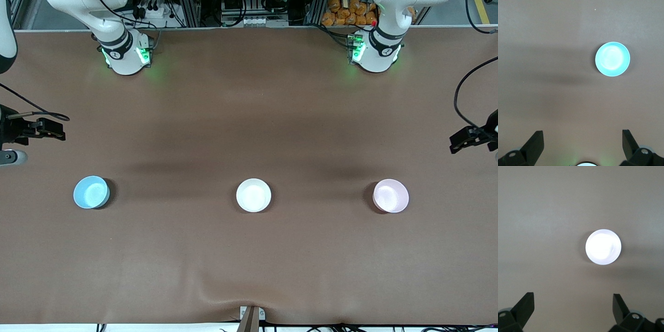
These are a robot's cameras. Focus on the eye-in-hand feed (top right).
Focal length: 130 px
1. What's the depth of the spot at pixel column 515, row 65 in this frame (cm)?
54.4 cm
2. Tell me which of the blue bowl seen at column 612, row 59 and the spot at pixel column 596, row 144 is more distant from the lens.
the spot at pixel column 596, row 144
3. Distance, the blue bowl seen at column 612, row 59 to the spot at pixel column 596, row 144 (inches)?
15.9 in
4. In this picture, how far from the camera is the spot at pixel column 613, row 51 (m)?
0.481 m
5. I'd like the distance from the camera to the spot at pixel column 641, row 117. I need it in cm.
55.3 cm
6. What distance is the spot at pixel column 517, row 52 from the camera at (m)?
0.525 m
